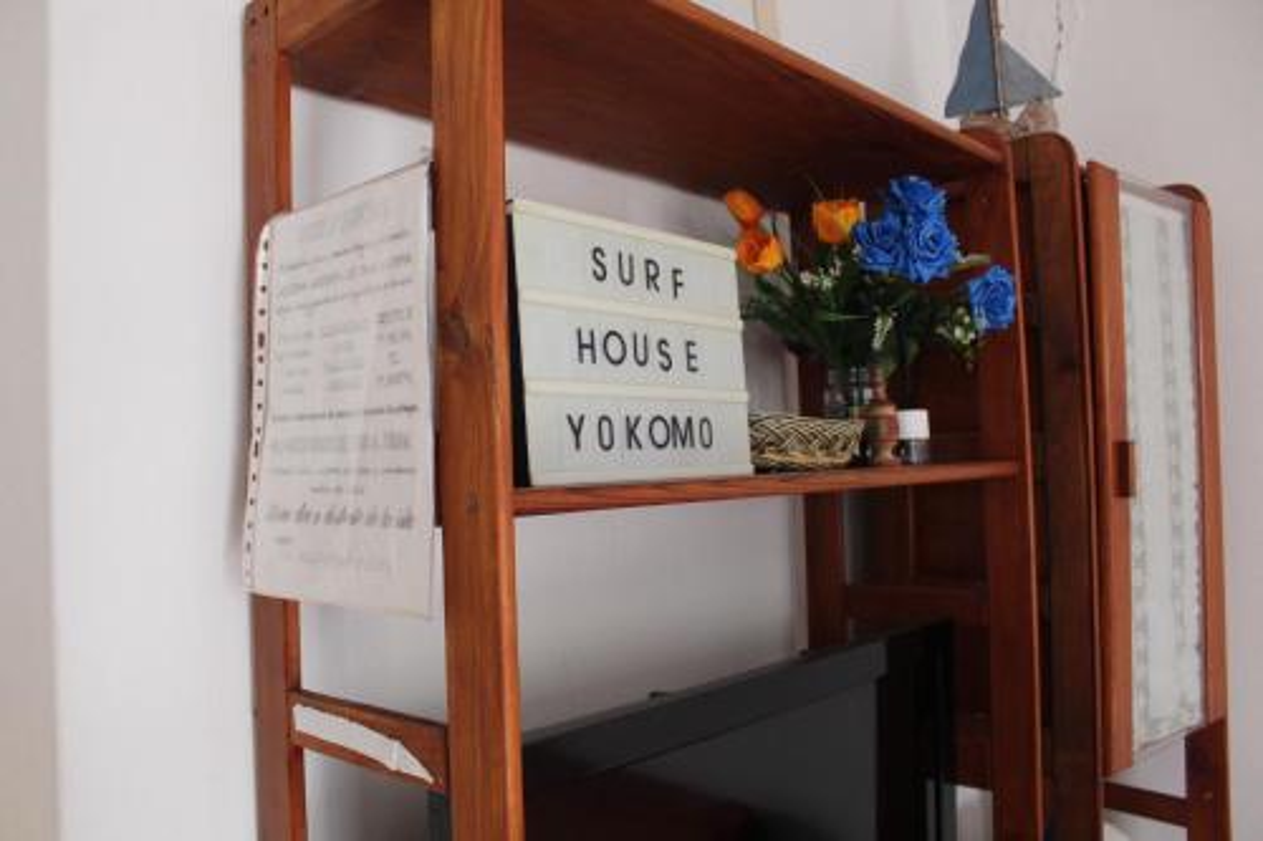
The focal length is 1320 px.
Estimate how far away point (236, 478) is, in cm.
116.6
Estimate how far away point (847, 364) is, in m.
1.482
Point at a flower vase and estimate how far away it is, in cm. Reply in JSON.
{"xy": [880, 423], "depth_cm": 142.9}
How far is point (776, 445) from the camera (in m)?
1.282
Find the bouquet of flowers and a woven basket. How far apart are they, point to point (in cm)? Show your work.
Bouquet of flowers: at (872, 281), depth: about 143.9 cm
Woven basket: at (802, 443), depth: about 129.7 cm
Difference across the image: about 19.8 cm
Depth difference = 143.9 - 129.7 = 14.2 cm
Distance = sqrt(difference across the image^2 + depth difference^2) = sqrt(19.8^2 + 14.2^2) = 24.4 cm
